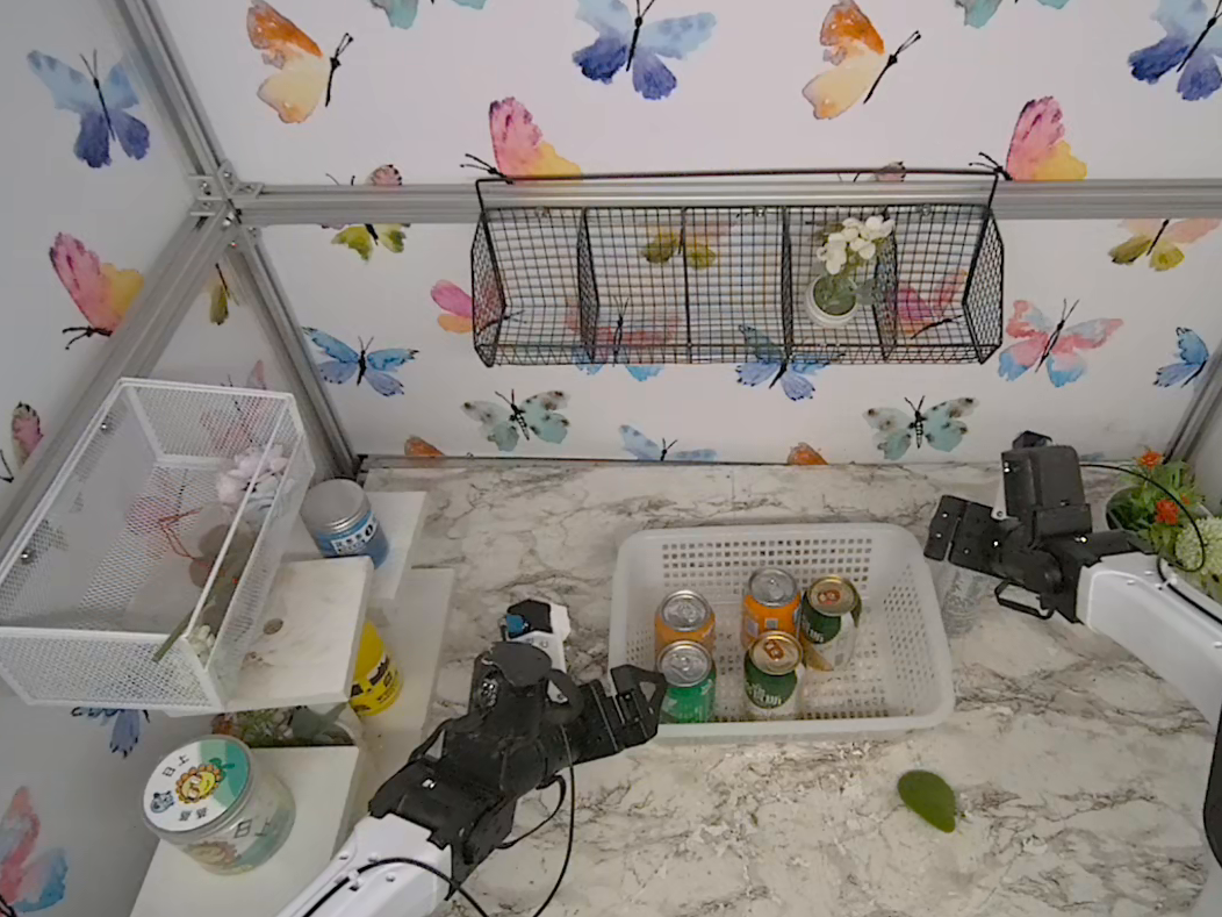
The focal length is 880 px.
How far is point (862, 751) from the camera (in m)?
0.96
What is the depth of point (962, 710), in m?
0.99
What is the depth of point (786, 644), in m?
0.91
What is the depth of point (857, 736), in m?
0.97
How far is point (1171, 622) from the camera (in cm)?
59.5
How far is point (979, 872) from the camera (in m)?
0.87
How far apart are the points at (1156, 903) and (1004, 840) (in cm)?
15.0
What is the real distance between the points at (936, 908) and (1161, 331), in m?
0.76
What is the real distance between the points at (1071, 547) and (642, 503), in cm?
63.1
